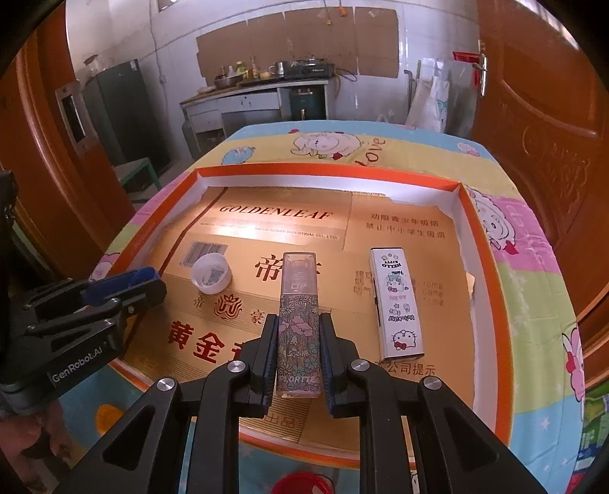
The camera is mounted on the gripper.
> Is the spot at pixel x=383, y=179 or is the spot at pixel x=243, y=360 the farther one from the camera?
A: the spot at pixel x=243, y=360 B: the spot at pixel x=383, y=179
B
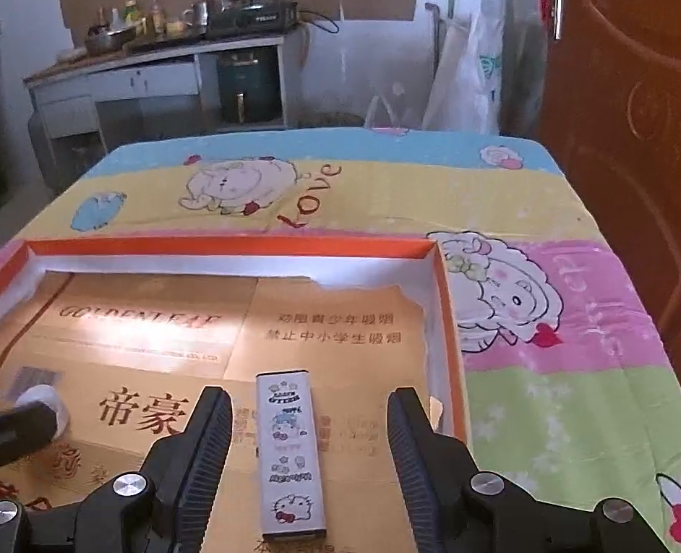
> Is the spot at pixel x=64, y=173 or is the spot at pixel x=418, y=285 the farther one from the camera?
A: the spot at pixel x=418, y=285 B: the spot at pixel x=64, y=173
B
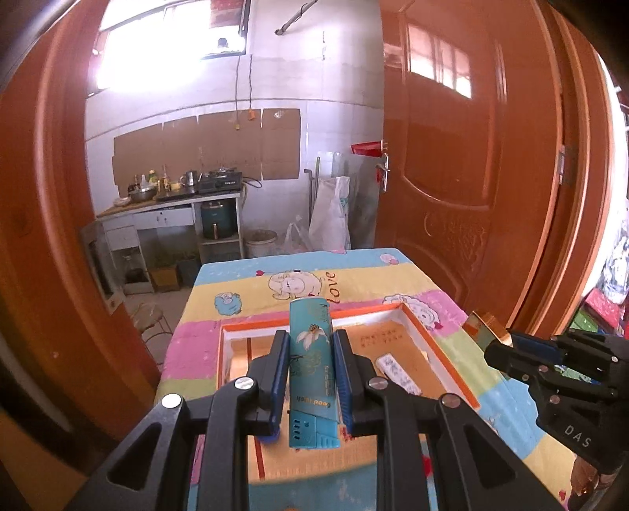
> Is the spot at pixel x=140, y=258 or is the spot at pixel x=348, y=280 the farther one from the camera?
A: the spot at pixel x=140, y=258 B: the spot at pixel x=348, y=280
A
